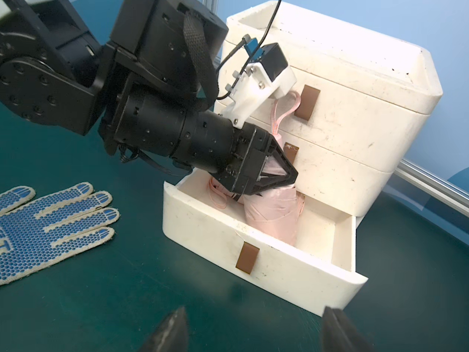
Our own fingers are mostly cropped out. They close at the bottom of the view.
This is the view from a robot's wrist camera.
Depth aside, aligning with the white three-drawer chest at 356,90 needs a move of 122 millimetres right and 53 millimetres up.
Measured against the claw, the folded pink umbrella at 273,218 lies right.
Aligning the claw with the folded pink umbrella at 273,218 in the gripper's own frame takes 32 millimetres right and 99 millimetres down.
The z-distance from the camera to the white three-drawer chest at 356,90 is 290 millimetres.
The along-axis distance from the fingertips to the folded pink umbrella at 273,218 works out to 227 millimetres.
